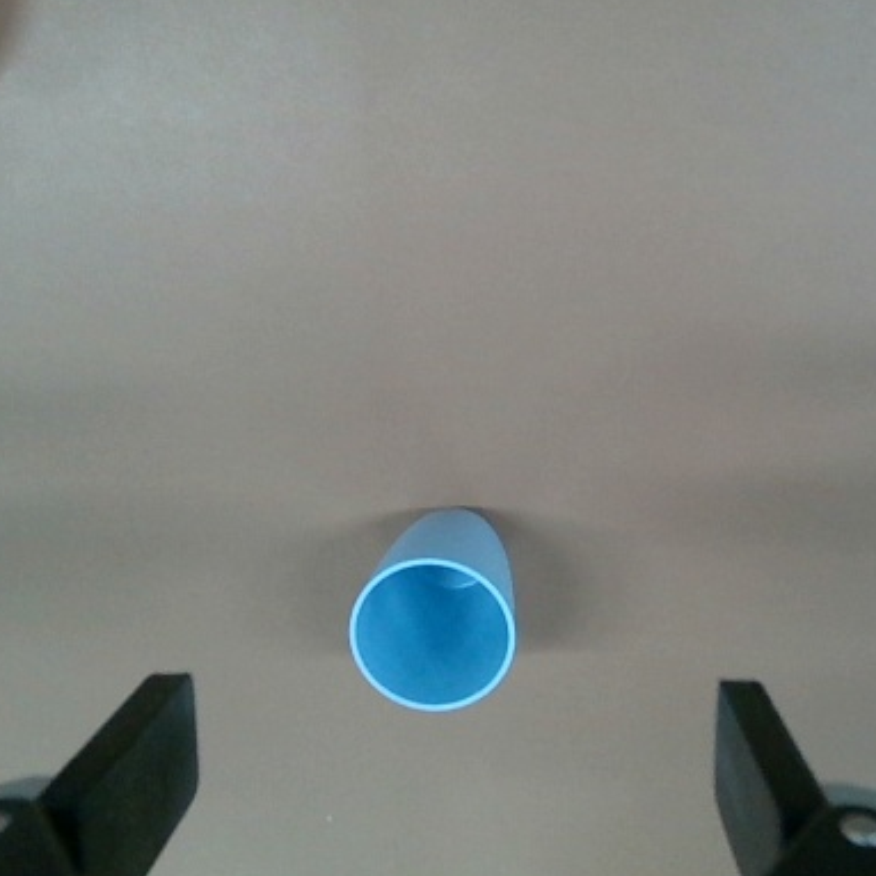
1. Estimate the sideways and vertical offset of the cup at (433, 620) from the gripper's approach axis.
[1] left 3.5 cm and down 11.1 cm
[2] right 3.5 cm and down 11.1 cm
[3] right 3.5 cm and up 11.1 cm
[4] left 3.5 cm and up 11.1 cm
1
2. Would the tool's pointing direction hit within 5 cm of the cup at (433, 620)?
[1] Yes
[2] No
2
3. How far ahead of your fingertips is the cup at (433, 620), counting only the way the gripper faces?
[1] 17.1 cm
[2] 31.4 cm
2
